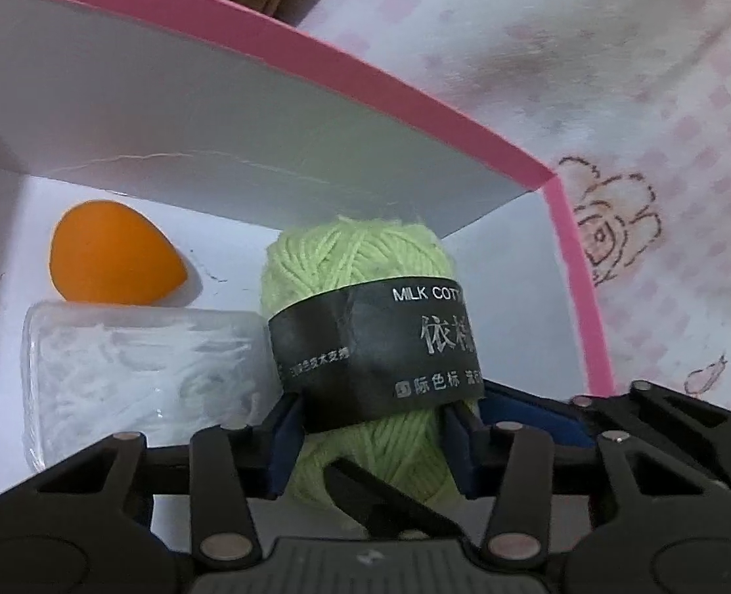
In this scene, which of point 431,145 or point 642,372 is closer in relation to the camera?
point 431,145

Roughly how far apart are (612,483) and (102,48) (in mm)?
162

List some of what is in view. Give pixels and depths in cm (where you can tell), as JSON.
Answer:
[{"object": "pink box", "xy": [230, 16], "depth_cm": 11.4}, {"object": "black paper band", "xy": [375, 358]}]

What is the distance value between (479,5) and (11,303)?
0.207 meters

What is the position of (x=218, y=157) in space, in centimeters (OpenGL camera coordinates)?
(-5.5, 5.2, -17.3)

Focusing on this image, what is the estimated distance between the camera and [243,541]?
0.208ft

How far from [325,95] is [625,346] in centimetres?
26.6

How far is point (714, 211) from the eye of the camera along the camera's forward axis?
9.53 inches

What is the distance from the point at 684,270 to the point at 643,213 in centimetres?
6.6

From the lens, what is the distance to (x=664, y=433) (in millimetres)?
138

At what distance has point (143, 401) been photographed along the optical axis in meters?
0.143

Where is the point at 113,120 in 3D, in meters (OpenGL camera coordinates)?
(-0.086, 0.060, -0.144)

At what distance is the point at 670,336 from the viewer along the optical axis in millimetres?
302

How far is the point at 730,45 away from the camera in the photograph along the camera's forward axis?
0.170m

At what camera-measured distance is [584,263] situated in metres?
0.193

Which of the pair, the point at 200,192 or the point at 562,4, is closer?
the point at 562,4

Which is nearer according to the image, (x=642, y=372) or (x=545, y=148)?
(x=545, y=148)

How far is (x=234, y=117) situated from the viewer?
0.153 metres
